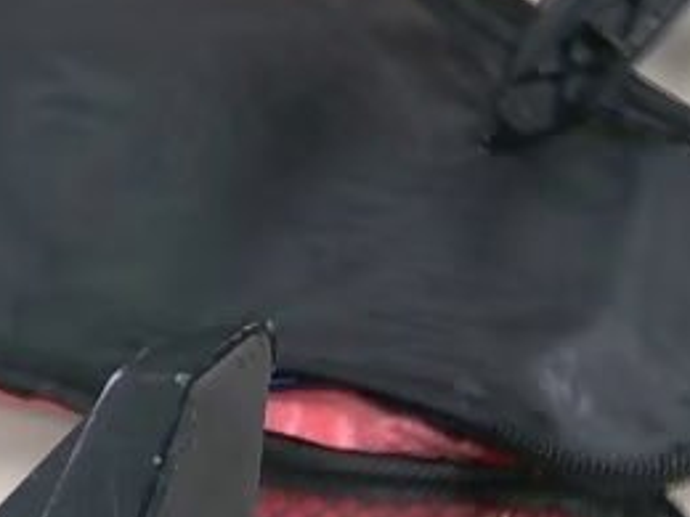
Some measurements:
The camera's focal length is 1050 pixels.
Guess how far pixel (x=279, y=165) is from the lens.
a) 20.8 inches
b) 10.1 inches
b
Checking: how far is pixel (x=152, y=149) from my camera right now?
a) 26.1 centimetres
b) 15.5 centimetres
a
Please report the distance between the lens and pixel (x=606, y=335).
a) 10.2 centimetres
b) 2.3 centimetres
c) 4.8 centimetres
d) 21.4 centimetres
d
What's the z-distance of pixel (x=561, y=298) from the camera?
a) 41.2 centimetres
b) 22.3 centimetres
b
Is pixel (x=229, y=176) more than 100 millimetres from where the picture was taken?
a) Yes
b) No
a
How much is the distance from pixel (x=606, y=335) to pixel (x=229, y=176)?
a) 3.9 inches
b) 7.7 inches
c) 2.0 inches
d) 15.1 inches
a
